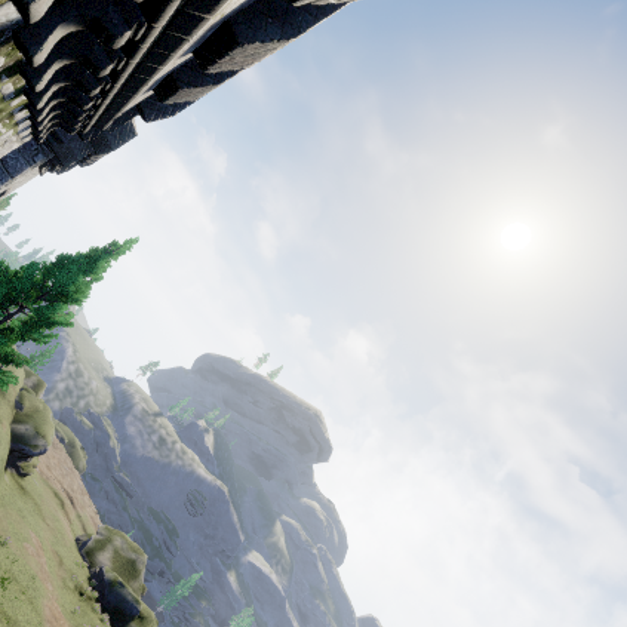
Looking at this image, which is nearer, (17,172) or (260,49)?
(260,49)

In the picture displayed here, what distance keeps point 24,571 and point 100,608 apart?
35.9ft

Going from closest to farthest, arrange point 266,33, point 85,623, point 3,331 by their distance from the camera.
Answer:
point 266,33
point 3,331
point 85,623

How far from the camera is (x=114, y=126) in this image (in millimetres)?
9660

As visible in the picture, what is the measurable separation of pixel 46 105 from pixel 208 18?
3.20 metres

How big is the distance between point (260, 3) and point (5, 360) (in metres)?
16.3

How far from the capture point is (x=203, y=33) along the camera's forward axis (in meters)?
4.96

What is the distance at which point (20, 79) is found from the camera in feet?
13.7

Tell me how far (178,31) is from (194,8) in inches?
21.4

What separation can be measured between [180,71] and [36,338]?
1267 cm

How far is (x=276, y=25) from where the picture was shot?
17.6 feet

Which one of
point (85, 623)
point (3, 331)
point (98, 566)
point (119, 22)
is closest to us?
point (119, 22)

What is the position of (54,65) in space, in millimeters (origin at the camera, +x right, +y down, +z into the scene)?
(-2273, -2136, 3952)

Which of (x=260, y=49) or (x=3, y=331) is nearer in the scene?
(x=260, y=49)

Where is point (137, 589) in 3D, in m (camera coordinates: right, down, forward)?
(-18.44, 28.60, 45.37)

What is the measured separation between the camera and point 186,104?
408 inches

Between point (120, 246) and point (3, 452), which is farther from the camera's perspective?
point (3, 452)

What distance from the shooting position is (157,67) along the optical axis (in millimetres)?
4896

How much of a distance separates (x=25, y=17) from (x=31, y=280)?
1548 cm

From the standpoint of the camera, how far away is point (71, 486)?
214 ft

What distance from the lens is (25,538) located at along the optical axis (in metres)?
33.2

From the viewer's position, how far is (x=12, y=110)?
206 inches

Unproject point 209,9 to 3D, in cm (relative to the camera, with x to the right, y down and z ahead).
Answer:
(-77, -215, 343)
